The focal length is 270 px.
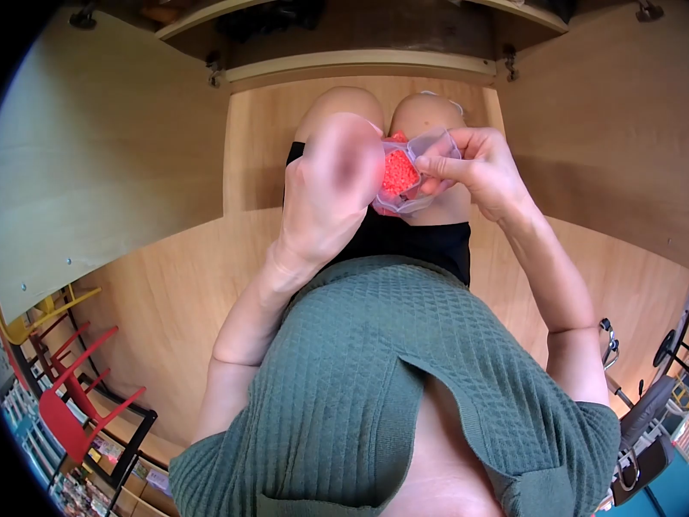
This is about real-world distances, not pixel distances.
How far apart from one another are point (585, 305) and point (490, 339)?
168 mm

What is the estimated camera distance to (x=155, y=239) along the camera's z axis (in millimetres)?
464

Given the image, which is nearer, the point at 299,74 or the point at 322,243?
the point at 322,243

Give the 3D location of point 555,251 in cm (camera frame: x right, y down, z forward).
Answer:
(22.1, -0.7, 21.4)

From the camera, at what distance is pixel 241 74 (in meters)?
0.569

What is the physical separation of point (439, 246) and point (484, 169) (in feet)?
0.685

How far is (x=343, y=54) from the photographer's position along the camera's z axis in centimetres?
53.8

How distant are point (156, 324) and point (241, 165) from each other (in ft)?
2.527

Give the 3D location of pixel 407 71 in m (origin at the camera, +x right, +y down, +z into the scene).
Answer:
(0.151, -0.499, 0.563)

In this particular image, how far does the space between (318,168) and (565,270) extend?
0.275 metres

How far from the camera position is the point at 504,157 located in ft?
0.664

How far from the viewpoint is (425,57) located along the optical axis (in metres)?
0.517

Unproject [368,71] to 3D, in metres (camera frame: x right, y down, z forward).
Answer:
(0.049, -0.496, 0.572)

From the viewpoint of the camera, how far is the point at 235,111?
26.58 inches

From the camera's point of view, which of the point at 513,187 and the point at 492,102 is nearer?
the point at 513,187

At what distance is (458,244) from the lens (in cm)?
41.5

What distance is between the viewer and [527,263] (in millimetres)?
244

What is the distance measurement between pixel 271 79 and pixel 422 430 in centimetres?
79.0

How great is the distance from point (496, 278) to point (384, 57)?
0.777 m

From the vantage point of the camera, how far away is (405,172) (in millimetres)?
262
